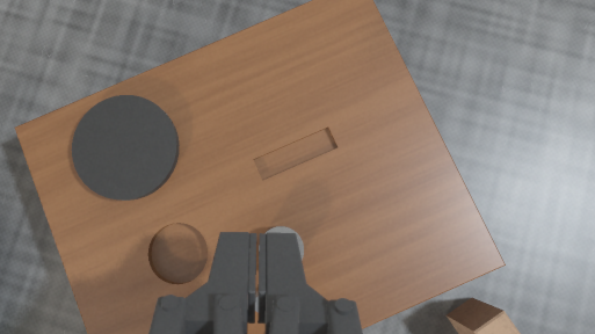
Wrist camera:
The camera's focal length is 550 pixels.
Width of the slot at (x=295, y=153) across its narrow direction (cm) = 1.0
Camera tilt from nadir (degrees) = 6
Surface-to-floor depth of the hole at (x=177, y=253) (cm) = 0.6
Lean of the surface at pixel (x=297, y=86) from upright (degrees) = 90
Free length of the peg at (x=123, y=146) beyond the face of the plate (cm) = 0.7
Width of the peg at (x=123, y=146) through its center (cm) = 4.6
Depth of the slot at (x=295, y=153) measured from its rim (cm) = 0.3
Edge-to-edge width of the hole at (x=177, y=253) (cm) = 2.6
